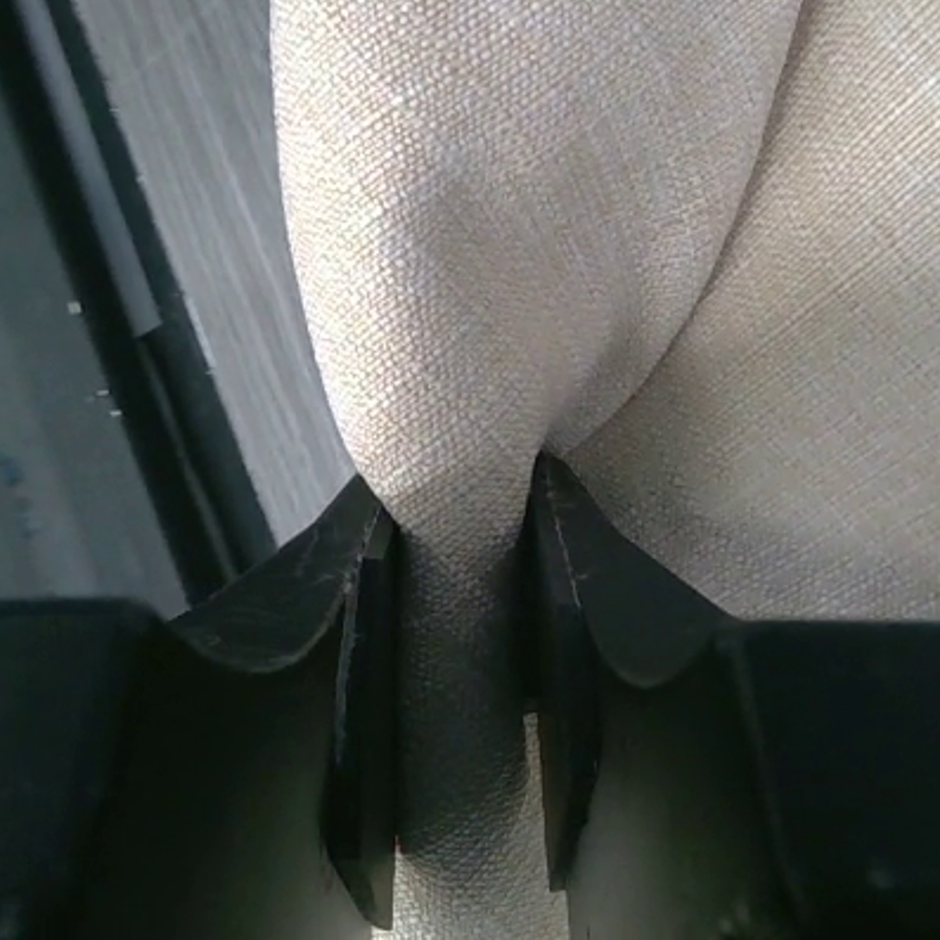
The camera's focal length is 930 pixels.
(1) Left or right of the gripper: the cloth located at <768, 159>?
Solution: right
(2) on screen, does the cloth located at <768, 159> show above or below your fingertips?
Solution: above
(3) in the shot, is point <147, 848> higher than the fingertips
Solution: no
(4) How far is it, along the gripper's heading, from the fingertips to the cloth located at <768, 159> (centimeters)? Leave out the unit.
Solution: 1.6
